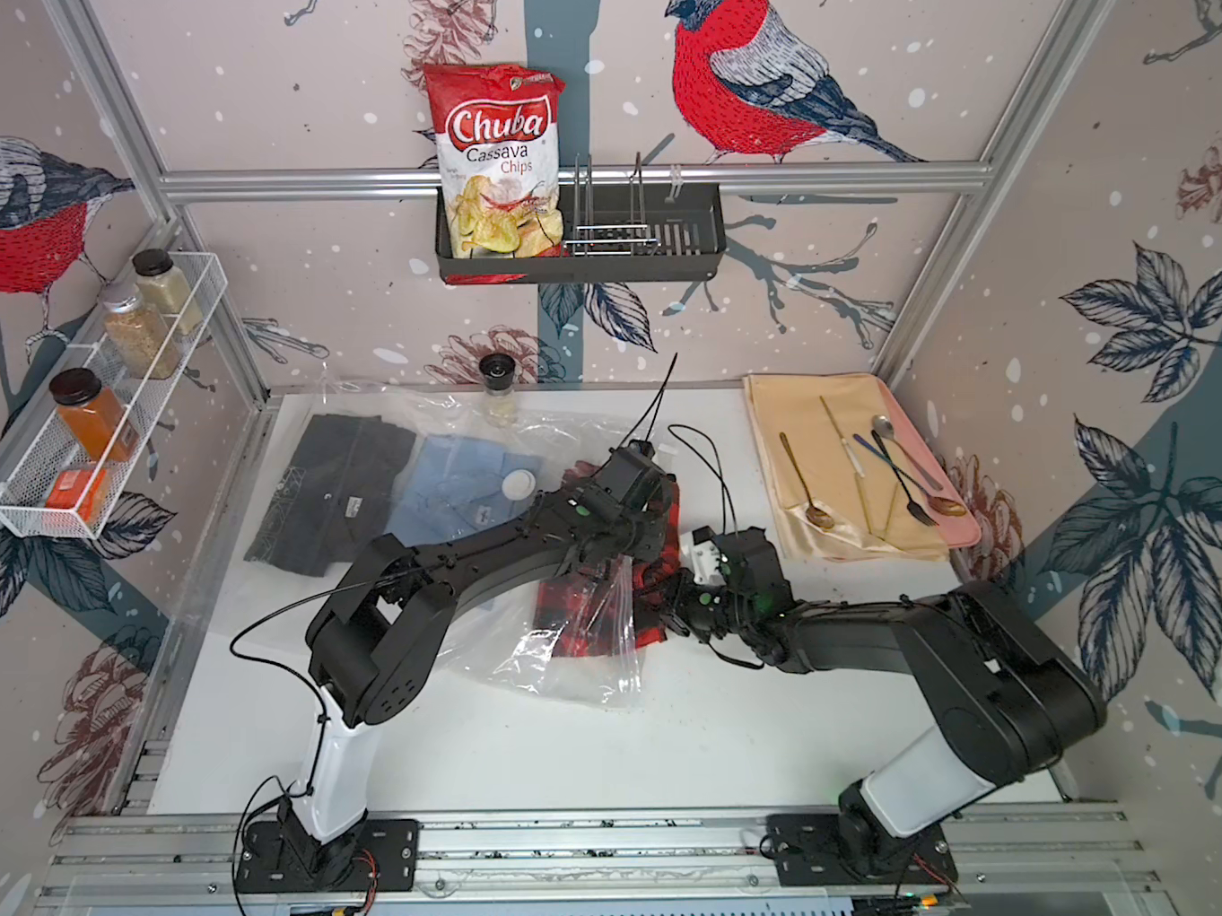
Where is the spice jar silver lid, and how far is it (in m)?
(142, 344), 0.775 m
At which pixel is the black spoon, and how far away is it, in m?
(921, 514), 1.043 m
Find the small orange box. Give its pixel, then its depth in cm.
(67, 491), 67.9 cm
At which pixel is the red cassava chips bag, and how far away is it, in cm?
(497, 126), 83.0 cm
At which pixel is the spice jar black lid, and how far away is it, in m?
(162, 286), 0.820 m
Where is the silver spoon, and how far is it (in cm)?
(883, 427), 115.4 cm
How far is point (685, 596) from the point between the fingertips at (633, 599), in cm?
10.6
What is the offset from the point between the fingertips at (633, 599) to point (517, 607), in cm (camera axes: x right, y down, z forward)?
-16.6, 1.8, 2.7
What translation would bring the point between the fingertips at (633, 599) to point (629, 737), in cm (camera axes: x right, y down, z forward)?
-1.9, 15.4, -8.8
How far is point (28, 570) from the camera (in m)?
0.73
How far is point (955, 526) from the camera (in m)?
1.02
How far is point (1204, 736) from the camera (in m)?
0.67
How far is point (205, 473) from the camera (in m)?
1.18
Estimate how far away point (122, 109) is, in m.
0.86
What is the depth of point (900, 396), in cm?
120.8
